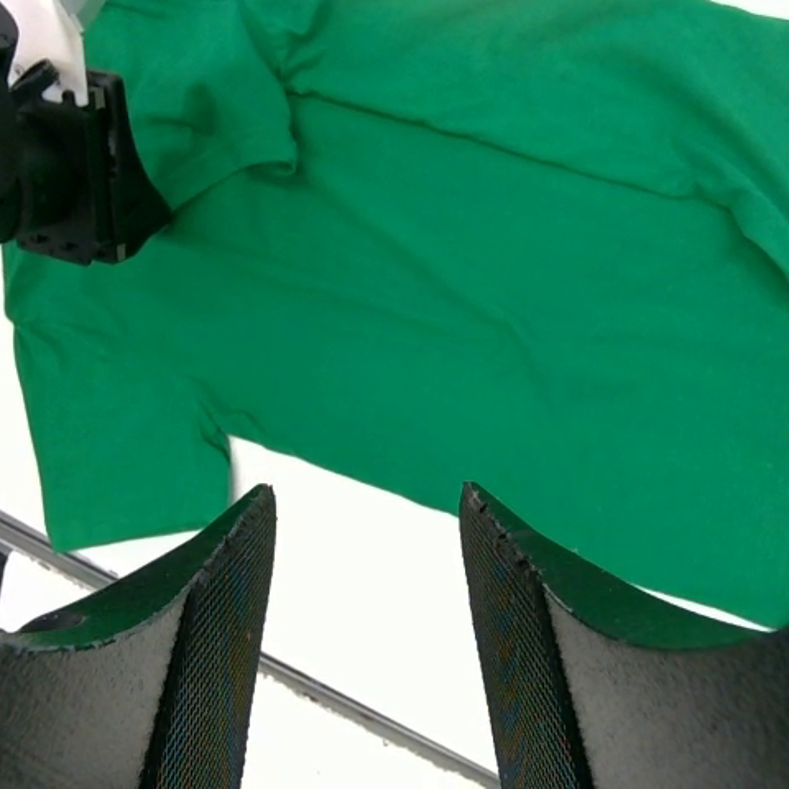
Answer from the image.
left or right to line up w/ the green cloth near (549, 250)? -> Right
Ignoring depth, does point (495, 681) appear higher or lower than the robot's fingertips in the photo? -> Lower
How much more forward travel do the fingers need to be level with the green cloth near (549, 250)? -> 9.0 inches
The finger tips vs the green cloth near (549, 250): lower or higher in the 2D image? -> Lower
